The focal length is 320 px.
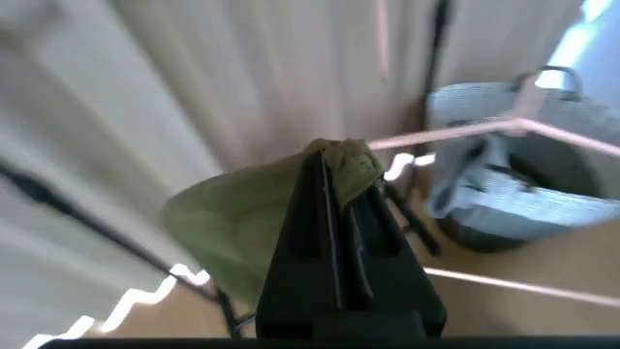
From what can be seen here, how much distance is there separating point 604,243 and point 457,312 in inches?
21.80

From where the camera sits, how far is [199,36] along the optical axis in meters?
0.573

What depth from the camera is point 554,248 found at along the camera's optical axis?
105.4cm

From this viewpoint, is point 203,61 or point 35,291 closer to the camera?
point 203,61

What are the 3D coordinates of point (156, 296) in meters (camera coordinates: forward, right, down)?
(1.188, -0.561, 0.467)

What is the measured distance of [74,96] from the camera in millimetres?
596

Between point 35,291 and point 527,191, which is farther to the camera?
point 35,291

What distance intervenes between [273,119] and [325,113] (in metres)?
0.154

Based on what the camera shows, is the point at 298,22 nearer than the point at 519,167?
Yes

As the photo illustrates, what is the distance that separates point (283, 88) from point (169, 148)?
306 mm

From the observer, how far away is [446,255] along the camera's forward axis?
1.091 metres

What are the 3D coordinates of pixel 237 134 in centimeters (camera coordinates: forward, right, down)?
(80.7, -17.2, -9.7)

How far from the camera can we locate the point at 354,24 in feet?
2.372

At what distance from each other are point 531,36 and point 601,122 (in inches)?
15.77

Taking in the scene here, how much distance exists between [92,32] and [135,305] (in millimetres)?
1083

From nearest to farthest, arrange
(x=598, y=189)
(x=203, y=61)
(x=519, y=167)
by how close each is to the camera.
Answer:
(x=203, y=61) < (x=598, y=189) < (x=519, y=167)

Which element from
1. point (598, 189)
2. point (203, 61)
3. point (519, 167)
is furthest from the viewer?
point (519, 167)

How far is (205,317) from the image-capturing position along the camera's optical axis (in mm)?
1118

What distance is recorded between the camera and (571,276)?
100.0cm

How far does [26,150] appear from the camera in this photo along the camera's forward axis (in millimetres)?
552

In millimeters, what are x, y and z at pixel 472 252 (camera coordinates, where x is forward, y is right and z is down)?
(1085, 576, 277)

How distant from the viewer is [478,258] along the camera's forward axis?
1072mm

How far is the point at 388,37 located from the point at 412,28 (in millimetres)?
68
